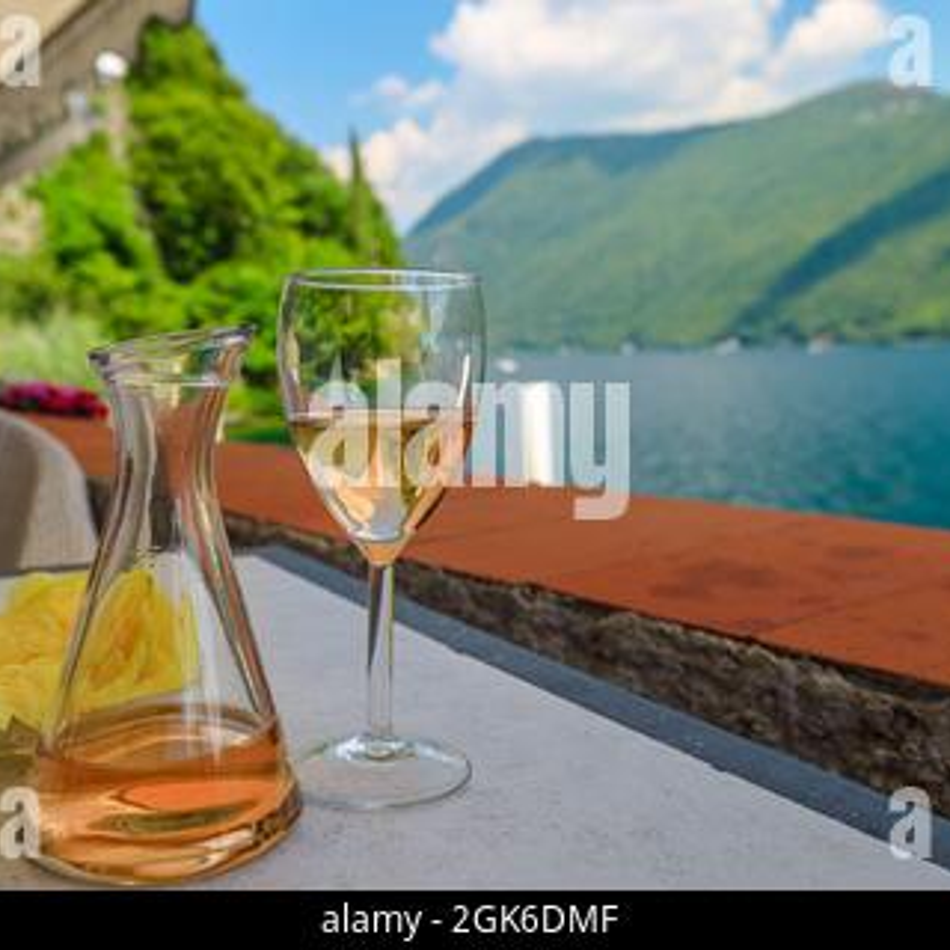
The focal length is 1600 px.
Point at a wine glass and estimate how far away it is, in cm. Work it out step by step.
Pixel: (381, 473)
Opposite edges: (381, 271), (381, 806)
Apparent span = 806 - 271 = 535 px
Actual span ~ 19.7 cm
Depth = focal length * actual span / apparent span = 1600 * 19.7 / 535 = 58.9 cm
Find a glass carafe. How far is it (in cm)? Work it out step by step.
Pixel: (164, 651)
Opposite edges: (152, 877), (176, 336)
Apparent span = sqrt((176 - 152)**2 + (877 - 336)**2) = 542 px
Actual span ~ 17.8 cm
Depth = focal length * actual span / apparent span = 1600 * 17.8 / 542 = 52.5 cm
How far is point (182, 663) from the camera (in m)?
0.533
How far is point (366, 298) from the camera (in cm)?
59.0
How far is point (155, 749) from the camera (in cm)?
52.1
